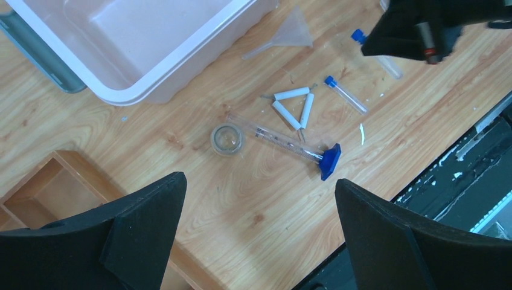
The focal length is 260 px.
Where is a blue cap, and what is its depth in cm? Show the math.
Position in the image: (328, 163)
Edges: (321, 178), (337, 143)
Apparent size = sqrt((337 - 321)^2 + (178 - 143)^2) = 38 px
Physical size ≈ 5.6 cm
Depth = focal length * physical size / apparent size = 260 * 5.6 / 38 = 38.3 cm
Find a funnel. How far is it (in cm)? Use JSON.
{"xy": [292, 35], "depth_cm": 40.5}
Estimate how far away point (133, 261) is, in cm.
9.1
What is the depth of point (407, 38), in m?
0.26
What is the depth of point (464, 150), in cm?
42.6
